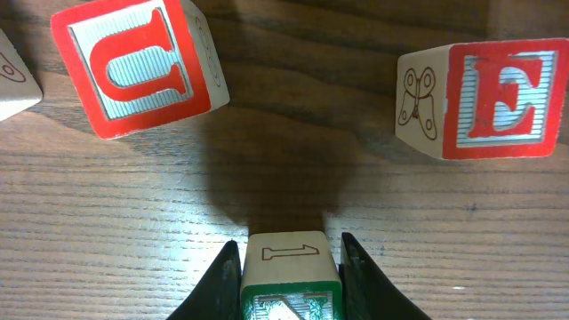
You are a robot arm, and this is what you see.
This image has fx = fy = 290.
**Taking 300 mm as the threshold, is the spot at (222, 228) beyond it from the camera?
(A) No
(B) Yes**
A

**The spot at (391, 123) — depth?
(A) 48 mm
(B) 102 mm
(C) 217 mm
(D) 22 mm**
B

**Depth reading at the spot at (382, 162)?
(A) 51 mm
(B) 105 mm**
B

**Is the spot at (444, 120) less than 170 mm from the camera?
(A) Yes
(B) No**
A

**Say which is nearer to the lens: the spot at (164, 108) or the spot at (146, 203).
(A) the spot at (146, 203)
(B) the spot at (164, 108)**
B

